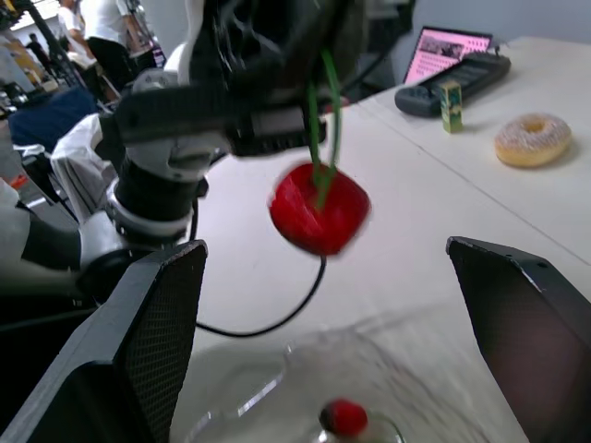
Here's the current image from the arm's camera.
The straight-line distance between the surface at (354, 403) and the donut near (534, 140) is 35.8 centimeters.
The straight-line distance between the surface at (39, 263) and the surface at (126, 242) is 6.2 centimeters.
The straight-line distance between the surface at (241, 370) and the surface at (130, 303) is 29.2 centimeters.
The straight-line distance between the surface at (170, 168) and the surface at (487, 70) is 57.9 centimeters.
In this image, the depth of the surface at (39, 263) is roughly 26.2 centimeters.
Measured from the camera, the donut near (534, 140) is 41.1 centimeters away.
